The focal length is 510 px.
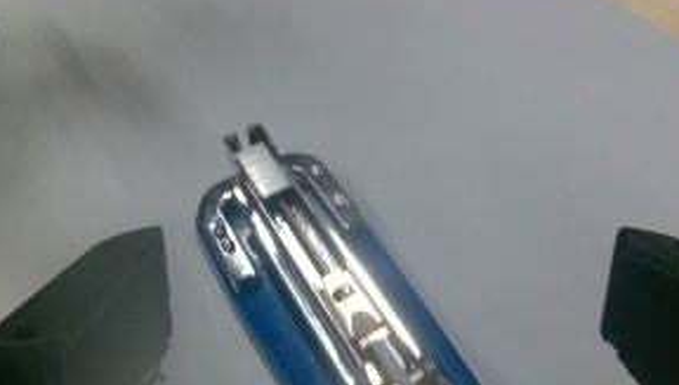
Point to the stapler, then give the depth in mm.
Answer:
(347, 324), 147 mm

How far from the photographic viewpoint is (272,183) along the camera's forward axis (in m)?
0.178

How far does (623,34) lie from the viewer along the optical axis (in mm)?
278

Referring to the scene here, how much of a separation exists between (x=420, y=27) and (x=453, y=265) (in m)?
0.156

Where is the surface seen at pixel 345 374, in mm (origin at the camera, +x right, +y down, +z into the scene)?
(2, 53, 146)

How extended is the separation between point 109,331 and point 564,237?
6.89 inches

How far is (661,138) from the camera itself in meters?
0.228

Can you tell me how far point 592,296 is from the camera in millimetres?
181

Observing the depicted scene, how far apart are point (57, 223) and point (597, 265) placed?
21.6 cm

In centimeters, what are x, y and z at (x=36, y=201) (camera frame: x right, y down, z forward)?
(-13.2, 0.4, 22.3)

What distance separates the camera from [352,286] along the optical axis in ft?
0.508

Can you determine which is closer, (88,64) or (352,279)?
(352,279)

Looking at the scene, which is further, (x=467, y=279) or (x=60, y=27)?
(x=60, y=27)

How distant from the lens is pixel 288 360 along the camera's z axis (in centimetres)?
16.0

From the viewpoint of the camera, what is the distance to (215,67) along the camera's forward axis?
0.278m

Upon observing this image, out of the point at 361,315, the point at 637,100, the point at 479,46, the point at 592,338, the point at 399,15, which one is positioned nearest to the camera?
the point at 361,315

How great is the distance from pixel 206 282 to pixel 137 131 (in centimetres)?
9.7

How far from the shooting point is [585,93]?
249 mm
